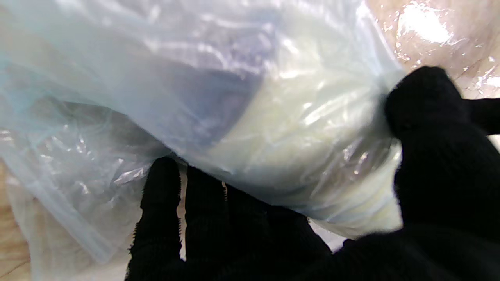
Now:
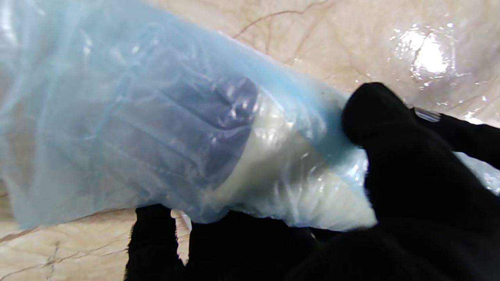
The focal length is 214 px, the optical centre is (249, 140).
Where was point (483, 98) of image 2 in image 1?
[490, 59]
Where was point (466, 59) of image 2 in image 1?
[455, 25]
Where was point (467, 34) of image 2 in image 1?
[446, 0]
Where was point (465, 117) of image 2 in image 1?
[476, 83]
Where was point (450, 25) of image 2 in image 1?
out of view
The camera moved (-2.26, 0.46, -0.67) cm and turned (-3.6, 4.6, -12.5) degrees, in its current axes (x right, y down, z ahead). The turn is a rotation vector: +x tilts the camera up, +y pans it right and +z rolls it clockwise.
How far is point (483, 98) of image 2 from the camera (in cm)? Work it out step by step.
Match in image 1: (490, 59)
Lens distortion: too large to triangulate
Depth: about 26.9 cm
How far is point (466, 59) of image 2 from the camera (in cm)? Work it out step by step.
Match in image 1: (455, 25)
Lens distortion: too large to triangulate
Depth: about 20.5 cm
